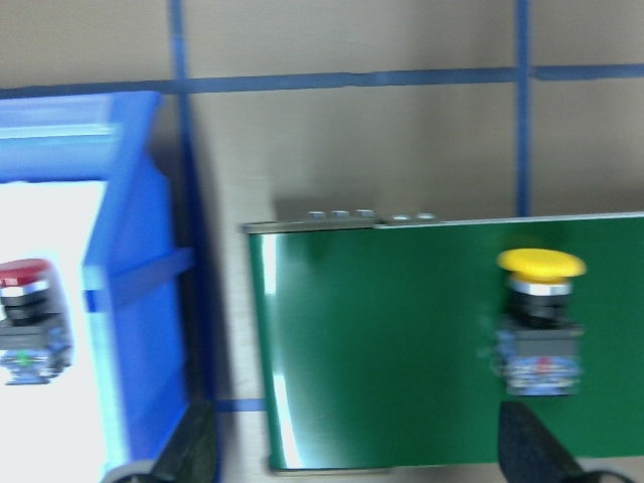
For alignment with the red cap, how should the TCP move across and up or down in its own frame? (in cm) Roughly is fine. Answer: Left by 20 cm, up by 3 cm
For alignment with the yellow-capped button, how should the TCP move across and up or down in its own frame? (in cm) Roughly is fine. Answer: Right by 10 cm, up by 3 cm
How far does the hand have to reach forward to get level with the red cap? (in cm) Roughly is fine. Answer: 13 cm
